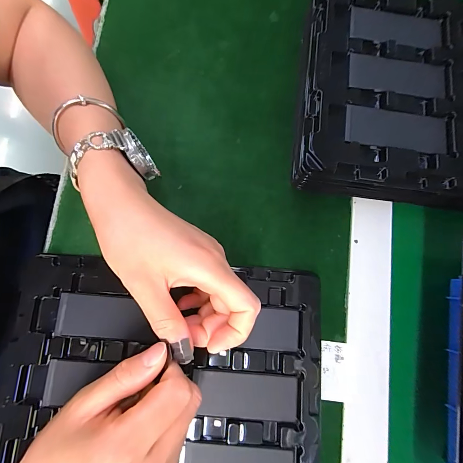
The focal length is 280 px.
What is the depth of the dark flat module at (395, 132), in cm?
25.7
